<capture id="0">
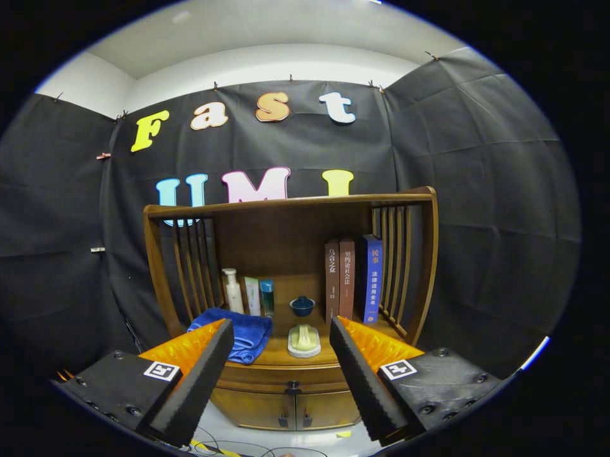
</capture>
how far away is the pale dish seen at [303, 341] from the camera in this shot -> 39.4 cm
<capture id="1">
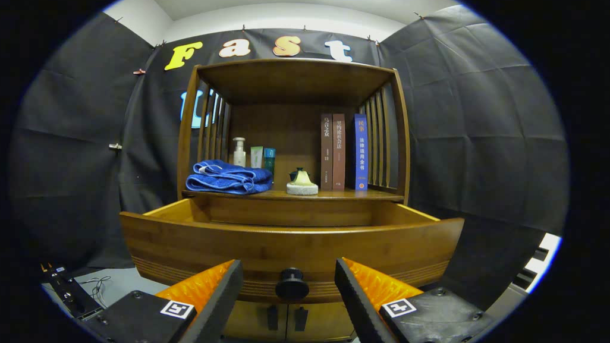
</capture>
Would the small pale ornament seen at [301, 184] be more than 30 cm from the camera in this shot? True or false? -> true
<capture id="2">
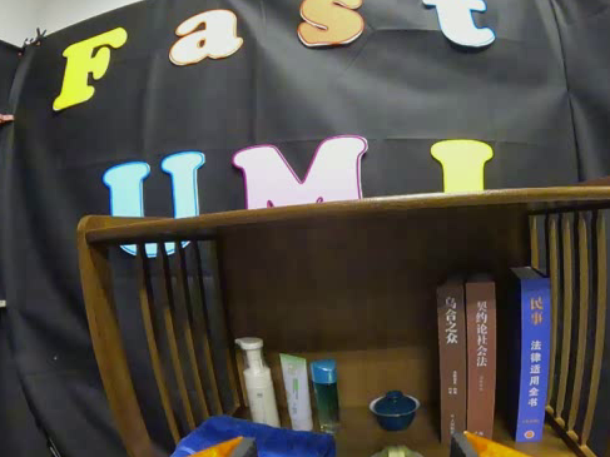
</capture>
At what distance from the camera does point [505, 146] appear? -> 96.8 cm
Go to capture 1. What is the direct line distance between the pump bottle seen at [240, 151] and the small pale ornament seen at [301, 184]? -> 31.2 cm
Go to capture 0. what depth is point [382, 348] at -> 9.0 cm
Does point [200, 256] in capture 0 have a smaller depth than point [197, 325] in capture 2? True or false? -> true
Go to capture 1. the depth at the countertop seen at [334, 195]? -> 44.8 cm
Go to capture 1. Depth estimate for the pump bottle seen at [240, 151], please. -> 63.9 cm
